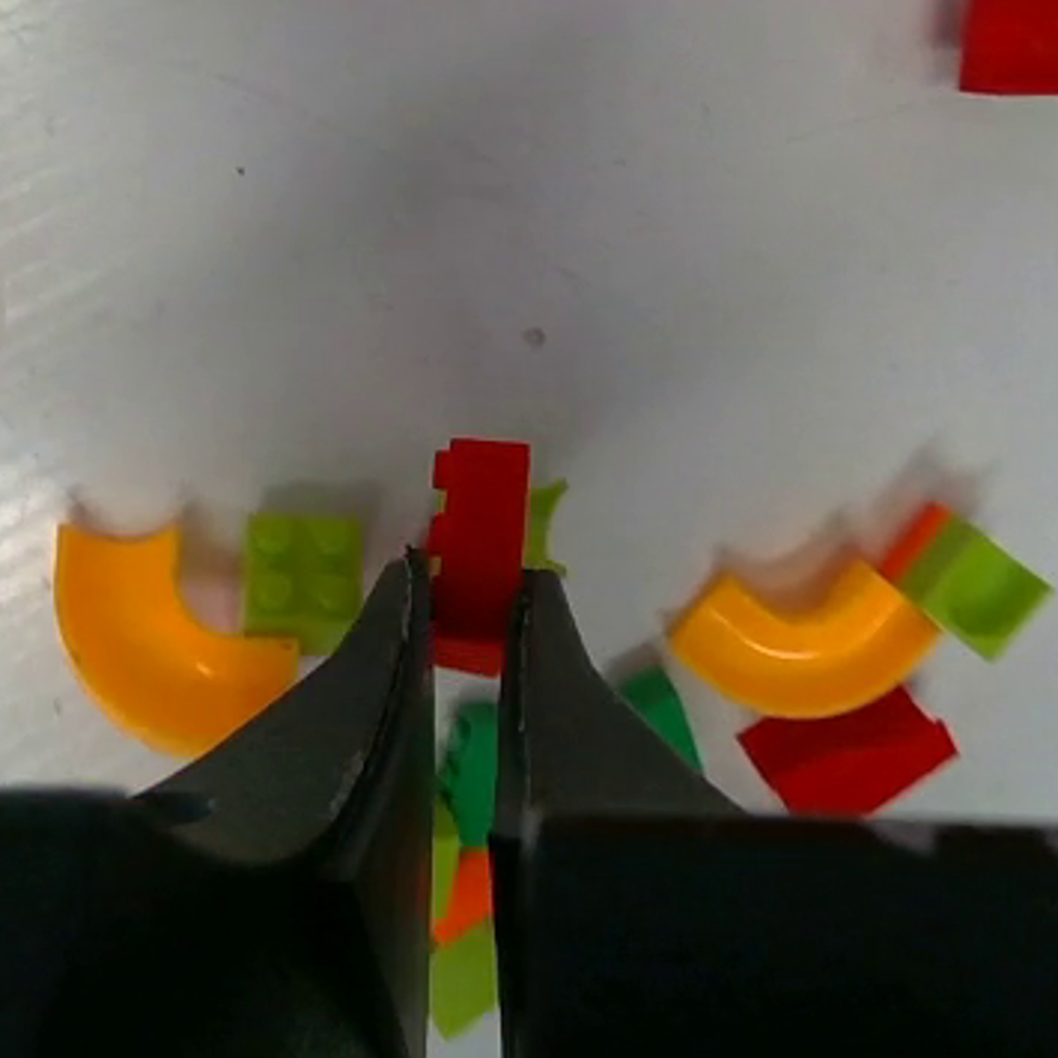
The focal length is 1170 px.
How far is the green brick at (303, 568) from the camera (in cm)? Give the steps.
True span ≈ 1.9 cm
Edges: (303, 517), (303, 651)
Span in the image = 651 - 517 = 134 px
Depth = focal length · true span / span in the image = 1170 · 1.9 / 134 = 16.6 cm
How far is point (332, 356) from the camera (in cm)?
16.3
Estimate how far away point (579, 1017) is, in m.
0.030
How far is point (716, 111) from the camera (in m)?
0.166
